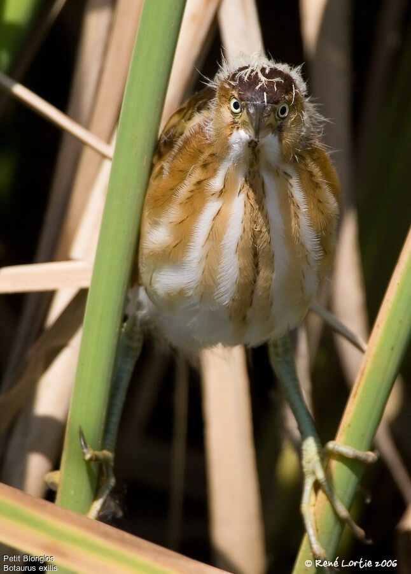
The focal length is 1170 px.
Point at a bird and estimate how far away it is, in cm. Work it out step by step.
Location: (242, 232)
Edges: (223, 60), (315, 553)
Span in pixels = sqrt((315 - 223)^2 + (553 - 60)^2) = 502 px
Real span: about 19.0 cm
Depth = focal length * real span / span in pixels = 1170 * 19.0 / 502 = 44.3 cm
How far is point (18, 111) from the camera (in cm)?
61.1
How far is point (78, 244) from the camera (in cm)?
48.8
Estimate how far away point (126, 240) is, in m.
0.379
